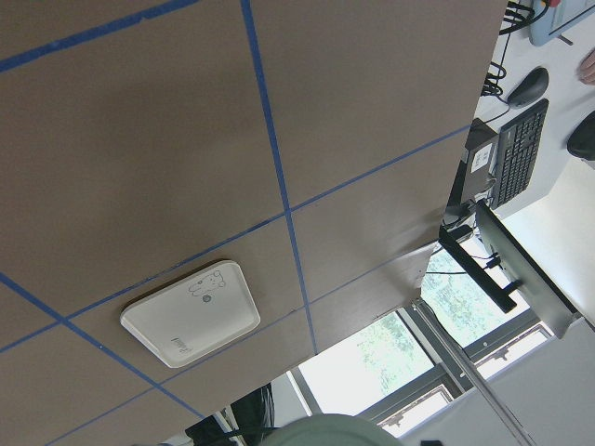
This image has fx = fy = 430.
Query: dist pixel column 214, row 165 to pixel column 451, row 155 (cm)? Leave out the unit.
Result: 51.9
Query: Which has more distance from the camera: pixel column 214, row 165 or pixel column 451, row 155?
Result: pixel column 451, row 155
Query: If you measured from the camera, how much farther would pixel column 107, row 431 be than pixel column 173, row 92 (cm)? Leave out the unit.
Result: 58.0
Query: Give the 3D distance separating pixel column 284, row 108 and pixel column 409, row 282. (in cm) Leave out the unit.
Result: 88.0
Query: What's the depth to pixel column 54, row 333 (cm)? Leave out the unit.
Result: 69.1
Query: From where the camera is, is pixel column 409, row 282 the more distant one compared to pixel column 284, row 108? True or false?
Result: true
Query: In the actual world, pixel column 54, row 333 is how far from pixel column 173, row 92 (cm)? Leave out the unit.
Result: 45.9
